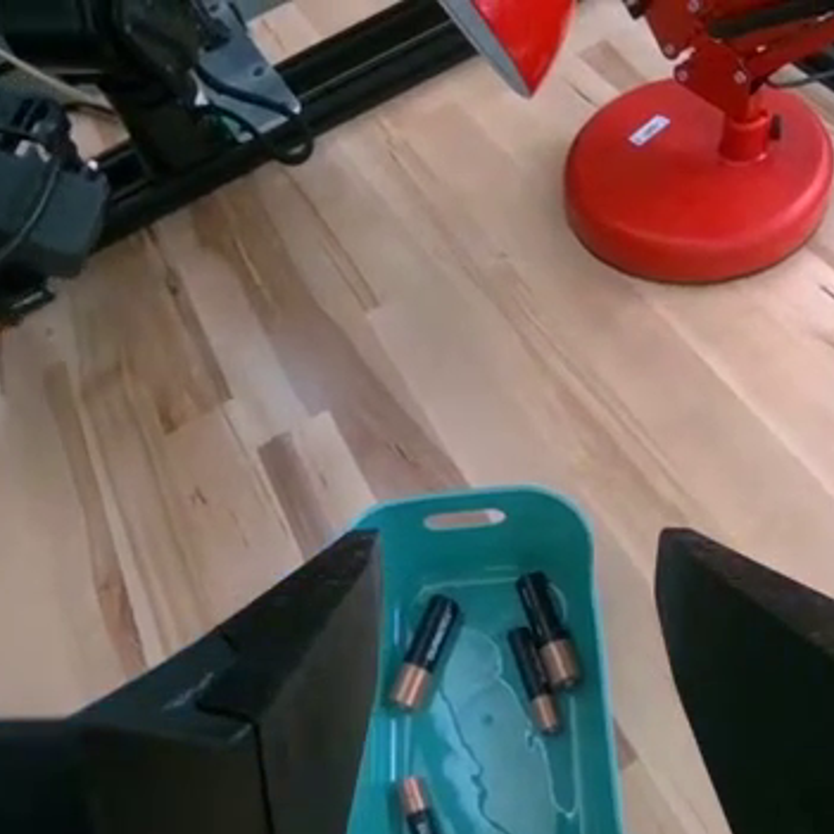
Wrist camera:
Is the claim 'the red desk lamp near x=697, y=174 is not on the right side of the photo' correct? no
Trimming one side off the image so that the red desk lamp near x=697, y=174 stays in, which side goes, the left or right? left
